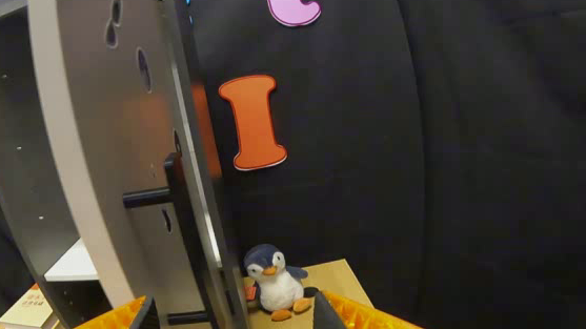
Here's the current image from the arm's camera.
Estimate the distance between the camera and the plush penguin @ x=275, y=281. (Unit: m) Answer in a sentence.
Relative to the camera, the plush penguin @ x=275, y=281 sits at a depth of 0.775 metres.
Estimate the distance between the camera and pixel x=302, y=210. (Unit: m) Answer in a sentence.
Relative to the camera, pixel x=302, y=210 sits at a depth of 1.079 metres.
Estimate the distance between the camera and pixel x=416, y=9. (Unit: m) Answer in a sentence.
Relative to the camera, pixel x=416, y=9 sits at a depth of 0.978 metres.
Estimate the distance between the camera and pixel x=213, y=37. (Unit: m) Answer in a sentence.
Relative to the camera, pixel x=213, y=37 sits at a depth of 0.933 metres.
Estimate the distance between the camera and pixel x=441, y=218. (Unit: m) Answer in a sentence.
Relative to the camera, pixel x=441, y=218 sits at a depth of 1.099 metres.
